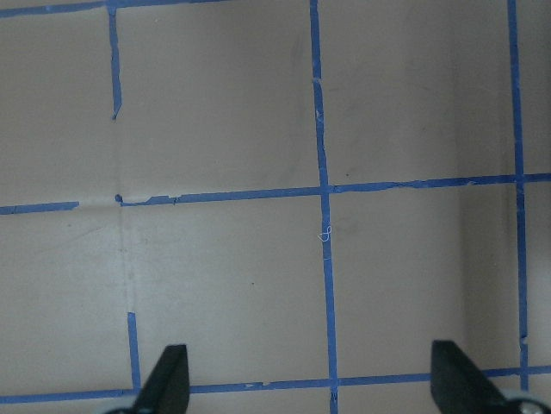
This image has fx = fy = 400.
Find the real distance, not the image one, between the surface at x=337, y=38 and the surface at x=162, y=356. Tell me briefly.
approx 44.0 centimeters
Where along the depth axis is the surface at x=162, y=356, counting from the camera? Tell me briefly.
Roughly 13.6 centimeters from the viewpoint.
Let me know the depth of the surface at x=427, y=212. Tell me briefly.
Roughly 48.8 centimeters from the viewpoint.
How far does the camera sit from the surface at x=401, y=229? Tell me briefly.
Depth: 48.9 centimeters.
